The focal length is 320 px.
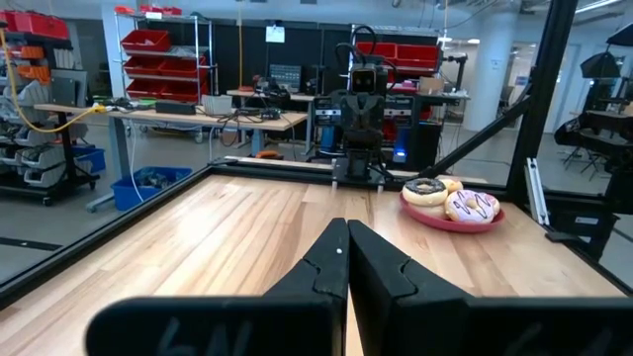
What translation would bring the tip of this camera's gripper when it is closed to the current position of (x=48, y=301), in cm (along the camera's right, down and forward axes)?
(-30.3, 11.0, 23.4)

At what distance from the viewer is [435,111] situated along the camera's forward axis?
9.393 feet

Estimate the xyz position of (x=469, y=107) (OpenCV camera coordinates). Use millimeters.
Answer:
(2009, -994, 4272)

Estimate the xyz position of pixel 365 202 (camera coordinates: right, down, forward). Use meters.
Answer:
(0.096, 0.043, 0.665)

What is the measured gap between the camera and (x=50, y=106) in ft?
7.383

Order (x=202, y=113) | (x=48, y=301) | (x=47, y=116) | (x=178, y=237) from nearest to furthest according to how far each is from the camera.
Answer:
1. (x=48, y=301)
2. (x=178, y=237)
3. (x=202, y=113)
4. (x=47, y=116)

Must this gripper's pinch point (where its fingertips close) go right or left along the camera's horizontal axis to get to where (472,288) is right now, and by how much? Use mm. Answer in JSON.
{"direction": "right", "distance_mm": 185}

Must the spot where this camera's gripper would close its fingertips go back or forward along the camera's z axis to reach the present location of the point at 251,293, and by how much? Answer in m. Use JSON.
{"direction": "forward", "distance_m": 0.266}

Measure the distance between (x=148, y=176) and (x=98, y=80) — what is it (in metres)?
2.752

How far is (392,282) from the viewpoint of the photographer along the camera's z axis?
0.212 feet

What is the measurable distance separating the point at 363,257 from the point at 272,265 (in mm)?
372

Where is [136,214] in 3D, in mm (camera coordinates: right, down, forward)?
(-304, 54, 530)

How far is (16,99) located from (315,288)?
3107 mm

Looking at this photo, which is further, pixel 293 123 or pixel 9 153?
pixel 9 153

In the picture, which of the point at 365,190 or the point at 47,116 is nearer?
the point at 365,190

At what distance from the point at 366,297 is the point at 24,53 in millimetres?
3160

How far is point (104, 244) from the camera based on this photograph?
459 millimetres

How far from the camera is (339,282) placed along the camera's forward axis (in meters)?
0.065

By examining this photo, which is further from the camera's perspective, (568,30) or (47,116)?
(47,116)

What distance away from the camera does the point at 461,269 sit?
449 mm

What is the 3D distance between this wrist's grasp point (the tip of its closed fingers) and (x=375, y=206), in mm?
552

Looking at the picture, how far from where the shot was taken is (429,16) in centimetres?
398.5

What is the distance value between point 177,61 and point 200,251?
13.299 feet

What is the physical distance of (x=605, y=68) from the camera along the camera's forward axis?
3.774m

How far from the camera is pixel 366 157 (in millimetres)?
739

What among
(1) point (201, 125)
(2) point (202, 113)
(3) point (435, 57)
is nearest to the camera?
(1) point (201, 125)

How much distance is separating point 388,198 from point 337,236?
2.051 feet
